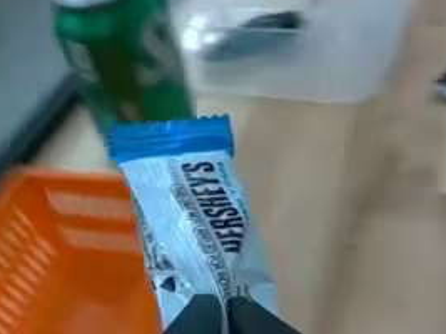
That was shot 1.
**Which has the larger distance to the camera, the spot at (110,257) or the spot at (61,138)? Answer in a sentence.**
The farther one is the spot at (61,138).

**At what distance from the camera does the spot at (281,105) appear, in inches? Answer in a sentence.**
Its depth is about 15.3 inches.

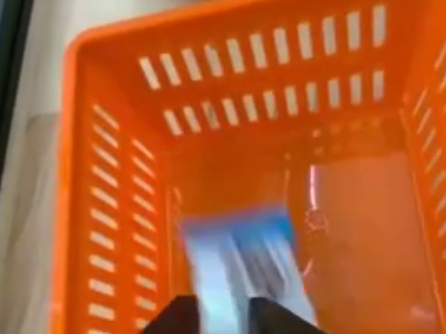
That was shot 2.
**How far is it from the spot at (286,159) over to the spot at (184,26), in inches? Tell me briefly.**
Straight line: 2.4 inches.

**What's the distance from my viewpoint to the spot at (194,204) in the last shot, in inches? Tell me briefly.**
7.7 inches.

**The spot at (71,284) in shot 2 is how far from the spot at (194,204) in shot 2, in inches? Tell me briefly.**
Looks like 2.7 inches.

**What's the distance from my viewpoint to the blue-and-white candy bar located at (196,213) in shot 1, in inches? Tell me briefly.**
Looks like 4.5 inches.

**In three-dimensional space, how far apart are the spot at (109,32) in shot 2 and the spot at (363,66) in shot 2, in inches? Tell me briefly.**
About 3.1 inches.

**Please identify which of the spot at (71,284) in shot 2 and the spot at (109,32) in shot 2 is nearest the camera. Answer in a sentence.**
Pretty sure it's the spot at (71,284) in shot 2.

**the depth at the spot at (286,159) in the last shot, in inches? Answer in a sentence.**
The spot at (286,159) in the last shot sits about 7.6 inches away.

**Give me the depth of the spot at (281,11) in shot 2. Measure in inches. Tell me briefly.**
6.2 inches, roughly.

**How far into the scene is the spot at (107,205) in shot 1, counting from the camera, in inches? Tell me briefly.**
Estimated at 11.1 inches.

